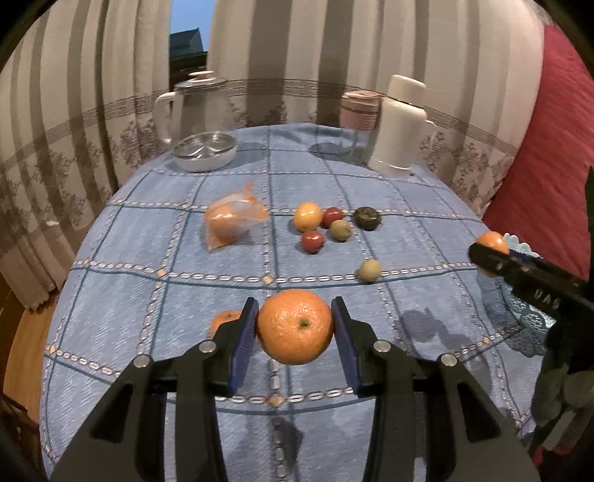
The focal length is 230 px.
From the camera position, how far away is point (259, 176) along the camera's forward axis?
1.363 ft

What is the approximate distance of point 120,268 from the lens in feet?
0.72

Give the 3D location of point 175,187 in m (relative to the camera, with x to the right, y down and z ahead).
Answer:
(-0.215, -0.102, 0.362)

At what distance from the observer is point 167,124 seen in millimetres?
408

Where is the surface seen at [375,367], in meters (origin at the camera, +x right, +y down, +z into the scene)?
(0.028, 0.043, 0.068)

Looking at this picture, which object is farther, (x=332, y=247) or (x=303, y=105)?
(x=303, y=105)

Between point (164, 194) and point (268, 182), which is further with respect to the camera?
point (268, 182)

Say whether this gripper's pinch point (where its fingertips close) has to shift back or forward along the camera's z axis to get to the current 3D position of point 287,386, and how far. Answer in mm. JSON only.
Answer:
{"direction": "forward", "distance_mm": 33}

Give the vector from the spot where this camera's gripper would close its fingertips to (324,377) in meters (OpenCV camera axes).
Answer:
(0.026, 0.080, 0.041)

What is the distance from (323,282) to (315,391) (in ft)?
0.40

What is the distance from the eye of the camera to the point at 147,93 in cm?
41.7

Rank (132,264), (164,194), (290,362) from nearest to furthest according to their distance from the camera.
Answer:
(290,362)
(132,264)
(164,194)

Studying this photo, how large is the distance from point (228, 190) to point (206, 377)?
34.9cm

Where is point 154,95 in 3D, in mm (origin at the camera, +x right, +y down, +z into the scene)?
(-389, -415, 444)

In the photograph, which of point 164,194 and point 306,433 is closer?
point 306,433

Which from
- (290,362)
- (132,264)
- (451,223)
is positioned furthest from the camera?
(451,223)

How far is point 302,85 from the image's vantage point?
1.574ft

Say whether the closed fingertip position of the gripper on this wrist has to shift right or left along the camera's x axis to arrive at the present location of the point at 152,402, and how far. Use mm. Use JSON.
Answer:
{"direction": "left", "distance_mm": 46}

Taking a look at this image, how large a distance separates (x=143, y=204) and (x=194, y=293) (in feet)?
0.66

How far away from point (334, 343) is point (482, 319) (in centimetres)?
21.5

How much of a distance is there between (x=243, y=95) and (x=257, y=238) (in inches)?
19.10

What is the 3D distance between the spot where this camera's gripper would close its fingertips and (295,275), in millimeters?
128

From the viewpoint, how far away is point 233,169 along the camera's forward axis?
0.44m

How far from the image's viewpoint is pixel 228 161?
462 millimetres

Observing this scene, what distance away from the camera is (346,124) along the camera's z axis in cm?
44.9

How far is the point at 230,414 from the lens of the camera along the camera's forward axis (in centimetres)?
13.9
